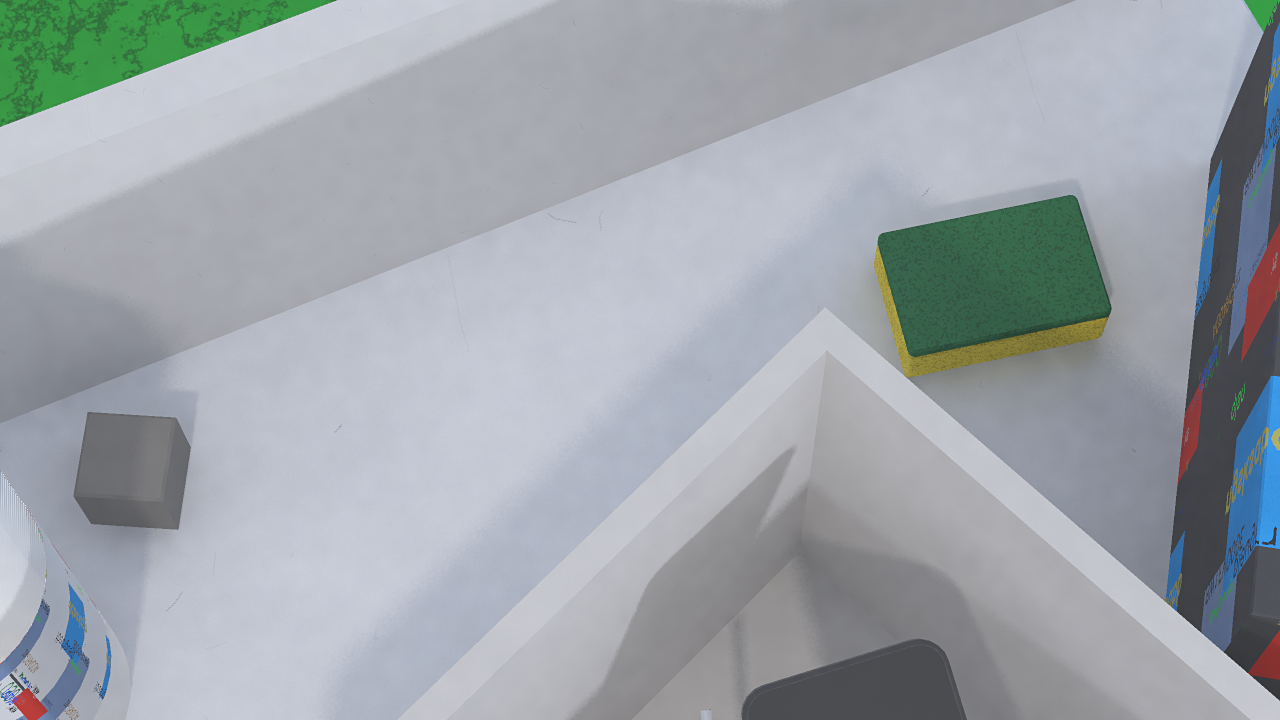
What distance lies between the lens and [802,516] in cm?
103.6

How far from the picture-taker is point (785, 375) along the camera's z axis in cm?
87.7

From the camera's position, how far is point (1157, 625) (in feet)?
2.757

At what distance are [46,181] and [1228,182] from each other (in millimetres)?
486

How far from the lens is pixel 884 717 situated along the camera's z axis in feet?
2.872

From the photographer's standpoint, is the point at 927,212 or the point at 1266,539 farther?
the point at 927,212

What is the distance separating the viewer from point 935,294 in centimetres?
109.6

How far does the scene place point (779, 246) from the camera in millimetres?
1139

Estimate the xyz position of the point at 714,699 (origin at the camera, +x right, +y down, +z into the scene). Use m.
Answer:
(0.031, 0.140, 1.056)

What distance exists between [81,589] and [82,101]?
190 millimetres

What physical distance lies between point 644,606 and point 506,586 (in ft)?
0.514

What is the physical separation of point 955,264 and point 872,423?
22.0 cm

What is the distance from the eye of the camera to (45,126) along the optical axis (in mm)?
946

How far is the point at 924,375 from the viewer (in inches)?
43.84

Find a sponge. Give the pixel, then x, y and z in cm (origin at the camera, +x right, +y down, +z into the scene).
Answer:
[991, 285], at (15.0, -3.2, 109.7)

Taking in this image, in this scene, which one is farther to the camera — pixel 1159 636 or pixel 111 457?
pixel 111 457

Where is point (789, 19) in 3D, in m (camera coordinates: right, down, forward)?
(0.063, -0.144, 1.085)

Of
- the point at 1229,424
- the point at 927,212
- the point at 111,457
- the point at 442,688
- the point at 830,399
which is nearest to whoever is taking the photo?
the point at 442,688
